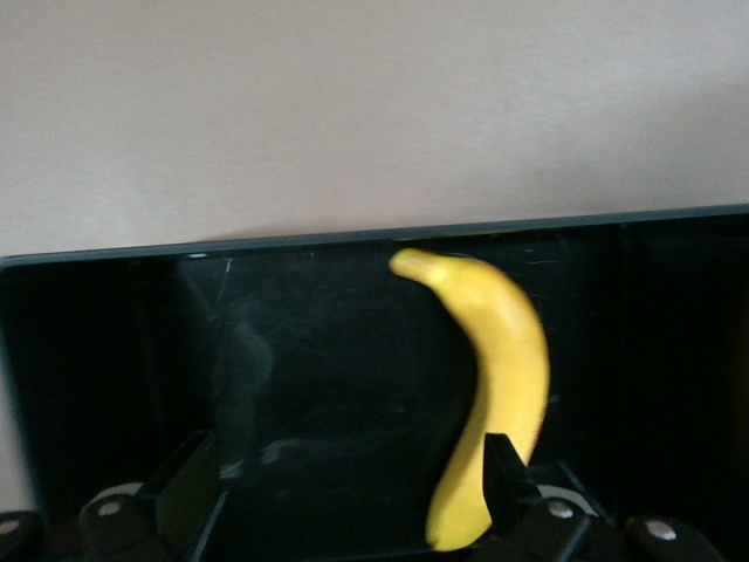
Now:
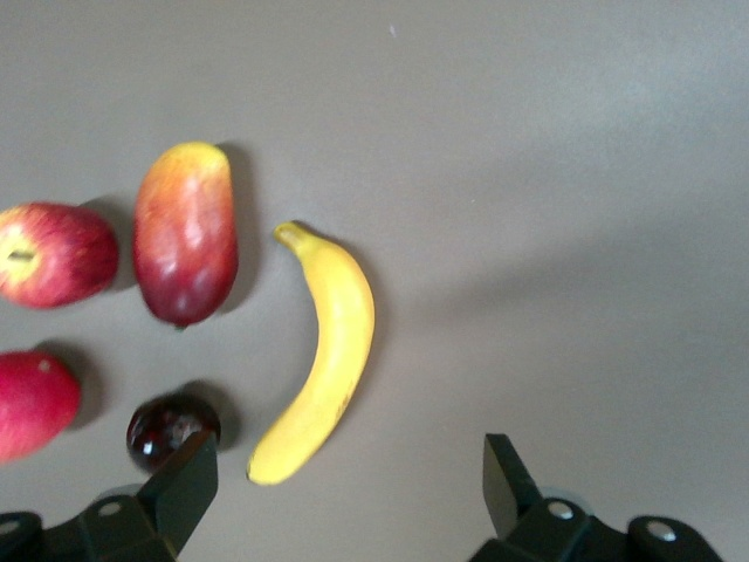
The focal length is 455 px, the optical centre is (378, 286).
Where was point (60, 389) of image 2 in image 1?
out of view
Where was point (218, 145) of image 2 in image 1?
out of view
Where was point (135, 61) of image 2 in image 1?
out of view
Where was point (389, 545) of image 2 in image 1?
out of view
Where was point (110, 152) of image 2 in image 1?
out of view
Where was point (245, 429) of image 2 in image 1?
out of view
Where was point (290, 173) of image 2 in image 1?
out of view
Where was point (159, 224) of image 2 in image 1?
out of view
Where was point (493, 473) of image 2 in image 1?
on the gripper
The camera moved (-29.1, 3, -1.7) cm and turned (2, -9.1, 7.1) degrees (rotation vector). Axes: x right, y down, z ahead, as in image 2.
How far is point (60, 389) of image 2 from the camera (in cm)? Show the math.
Same point in image 1: out of view, so can't triangulate
Depth ≈ 32.6 cm
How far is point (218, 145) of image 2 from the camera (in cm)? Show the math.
Same point in image 1: out of view, so can't triangulate
Depth ≈ 32.0 cm
